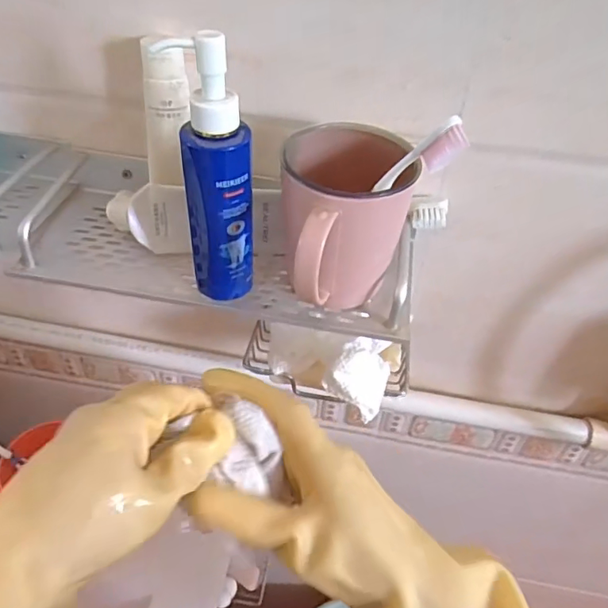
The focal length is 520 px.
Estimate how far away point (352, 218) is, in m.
0.29
